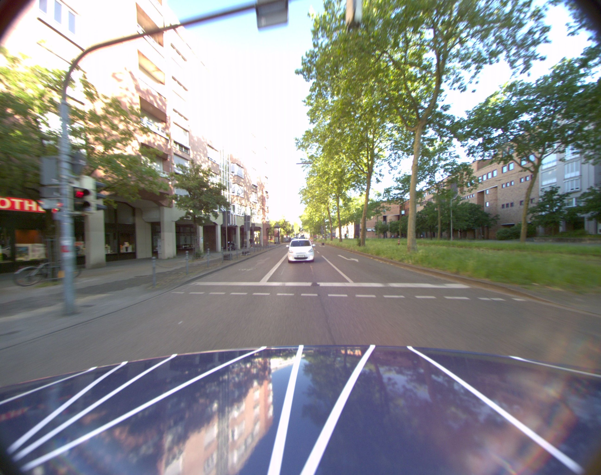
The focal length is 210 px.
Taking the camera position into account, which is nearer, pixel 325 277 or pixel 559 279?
pixel 559 279

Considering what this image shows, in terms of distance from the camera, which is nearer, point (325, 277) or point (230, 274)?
point (325, 277)

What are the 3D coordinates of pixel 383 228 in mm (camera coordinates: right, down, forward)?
(30036, -4193, 77169)

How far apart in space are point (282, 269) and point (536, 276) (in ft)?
30.3

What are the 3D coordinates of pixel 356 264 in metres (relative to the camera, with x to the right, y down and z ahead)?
(3.14, 1.39, 12.10)

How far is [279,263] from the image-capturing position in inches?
549

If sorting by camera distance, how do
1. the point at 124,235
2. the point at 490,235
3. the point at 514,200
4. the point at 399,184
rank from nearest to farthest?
the point at 124,235, the point at 399,184, the point at 514,200, the point at 490,235

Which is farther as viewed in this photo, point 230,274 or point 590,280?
point 230,274

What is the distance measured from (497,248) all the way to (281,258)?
17357mm

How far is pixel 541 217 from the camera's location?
29.9m

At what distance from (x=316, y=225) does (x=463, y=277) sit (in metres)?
60.1

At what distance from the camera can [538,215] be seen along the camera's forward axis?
3197 cm

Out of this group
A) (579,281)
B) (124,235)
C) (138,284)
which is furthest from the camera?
(124,235)

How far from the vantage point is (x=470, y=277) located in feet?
21.7

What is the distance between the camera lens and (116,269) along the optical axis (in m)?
12.3

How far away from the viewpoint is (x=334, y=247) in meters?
30.1

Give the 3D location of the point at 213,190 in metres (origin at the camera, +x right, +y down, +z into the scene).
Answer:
(-6.36, -3.52, 15.22)

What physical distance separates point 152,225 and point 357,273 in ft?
59.6

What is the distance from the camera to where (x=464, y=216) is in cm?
4290

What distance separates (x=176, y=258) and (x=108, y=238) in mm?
4624

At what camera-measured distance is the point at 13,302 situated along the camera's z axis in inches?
243

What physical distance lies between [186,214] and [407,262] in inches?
596

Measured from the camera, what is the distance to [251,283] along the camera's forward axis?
8076mm
